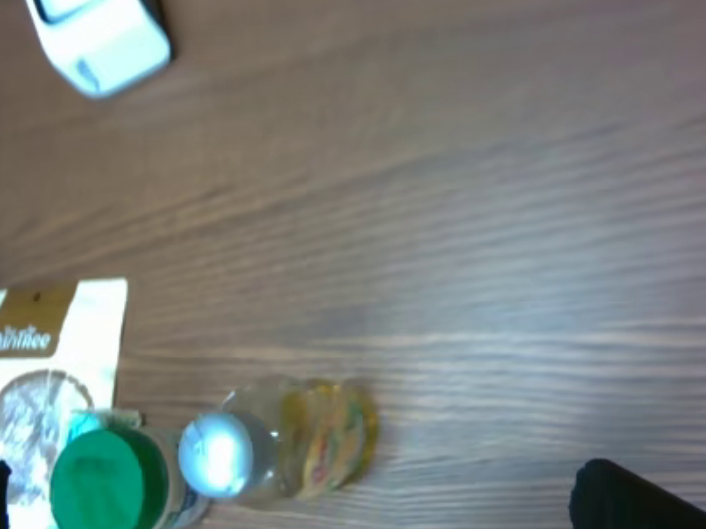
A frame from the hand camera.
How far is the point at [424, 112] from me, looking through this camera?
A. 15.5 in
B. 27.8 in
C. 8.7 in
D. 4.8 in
A.

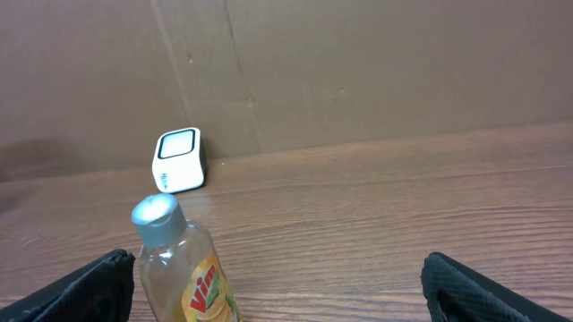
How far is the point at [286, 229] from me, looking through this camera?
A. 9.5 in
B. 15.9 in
B.

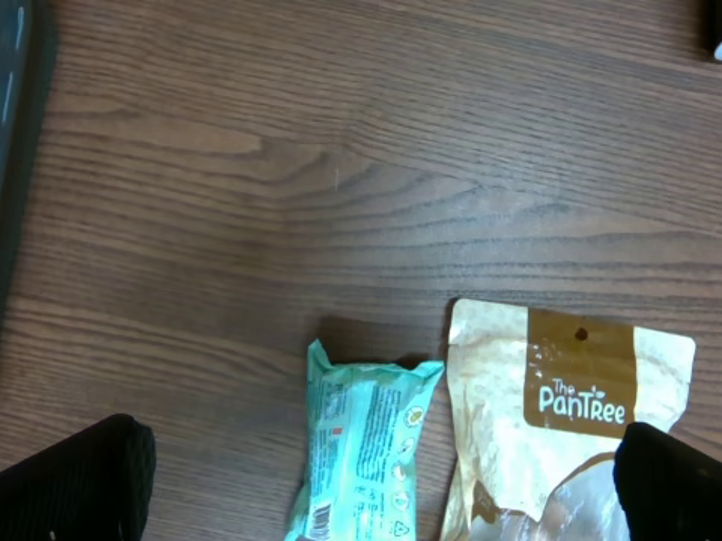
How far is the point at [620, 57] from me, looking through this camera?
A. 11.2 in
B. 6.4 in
A.

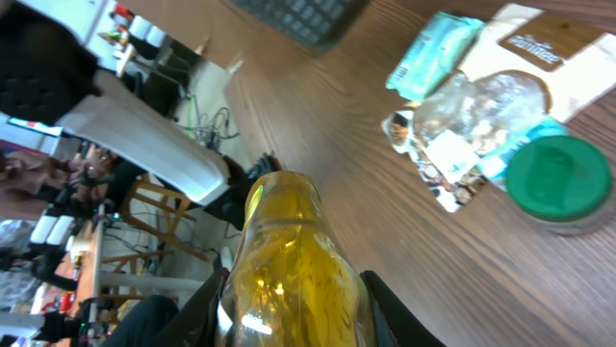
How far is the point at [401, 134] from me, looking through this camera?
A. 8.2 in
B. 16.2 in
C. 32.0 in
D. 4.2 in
B.

